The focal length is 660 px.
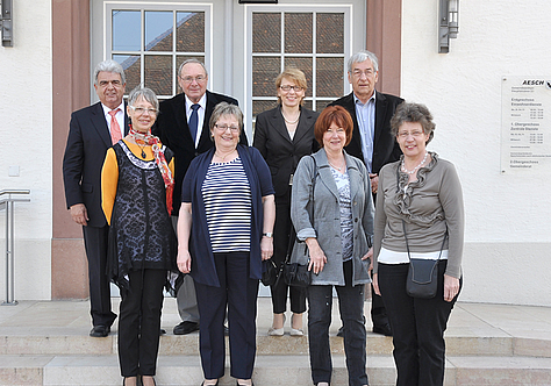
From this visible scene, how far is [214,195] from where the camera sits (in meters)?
3.83

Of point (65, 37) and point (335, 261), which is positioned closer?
point (335, 261)

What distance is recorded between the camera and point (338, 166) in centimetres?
397

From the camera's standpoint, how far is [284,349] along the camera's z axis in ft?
14.6

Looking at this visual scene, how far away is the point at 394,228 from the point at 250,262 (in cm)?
86

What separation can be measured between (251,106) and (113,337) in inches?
112

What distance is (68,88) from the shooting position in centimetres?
605

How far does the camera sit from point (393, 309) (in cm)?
361

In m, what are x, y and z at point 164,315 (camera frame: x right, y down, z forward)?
(-0.89, 0.98, 5.22)

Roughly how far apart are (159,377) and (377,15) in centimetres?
388

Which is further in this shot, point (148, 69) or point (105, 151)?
point (148, 69)

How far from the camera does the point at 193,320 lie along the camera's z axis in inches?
182

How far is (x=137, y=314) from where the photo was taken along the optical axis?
3.86 metres

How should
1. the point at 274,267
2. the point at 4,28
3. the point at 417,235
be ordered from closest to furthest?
1. the point at 417,235
2. the point at 274,267
3. the point at 4,28

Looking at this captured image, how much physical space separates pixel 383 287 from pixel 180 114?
5.94ft

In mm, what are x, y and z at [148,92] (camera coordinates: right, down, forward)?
(-759, -599, 3941)

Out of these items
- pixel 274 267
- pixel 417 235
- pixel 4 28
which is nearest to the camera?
pixel 417 235

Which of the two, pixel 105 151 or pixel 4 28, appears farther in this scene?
pixel 4 28

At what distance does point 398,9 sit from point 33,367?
435 centimetres

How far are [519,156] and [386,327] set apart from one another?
255 centimetres

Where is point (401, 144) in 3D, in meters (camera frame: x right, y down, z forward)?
(0.70, -0.27, 3.63)

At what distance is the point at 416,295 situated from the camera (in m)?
3.45

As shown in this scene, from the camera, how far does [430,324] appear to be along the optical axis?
3502 mm
